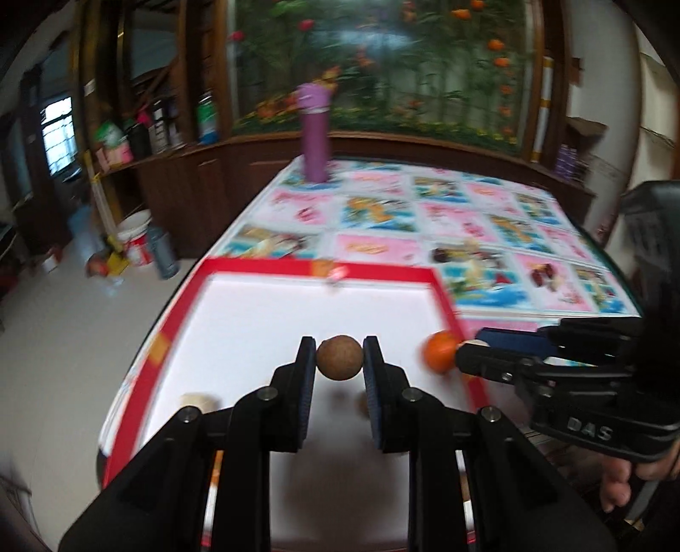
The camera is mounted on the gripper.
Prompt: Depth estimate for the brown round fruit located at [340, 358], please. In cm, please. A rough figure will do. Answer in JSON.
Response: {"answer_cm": 11}

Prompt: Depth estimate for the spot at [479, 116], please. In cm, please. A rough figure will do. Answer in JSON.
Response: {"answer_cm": 111}

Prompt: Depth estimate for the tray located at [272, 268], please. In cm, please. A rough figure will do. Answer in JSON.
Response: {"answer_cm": 28}

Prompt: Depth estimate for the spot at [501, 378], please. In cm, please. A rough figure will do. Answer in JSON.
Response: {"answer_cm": 11}

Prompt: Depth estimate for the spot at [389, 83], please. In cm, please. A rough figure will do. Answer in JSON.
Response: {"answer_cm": 106}

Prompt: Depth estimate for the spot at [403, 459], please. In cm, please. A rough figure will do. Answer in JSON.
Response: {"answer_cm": 14}

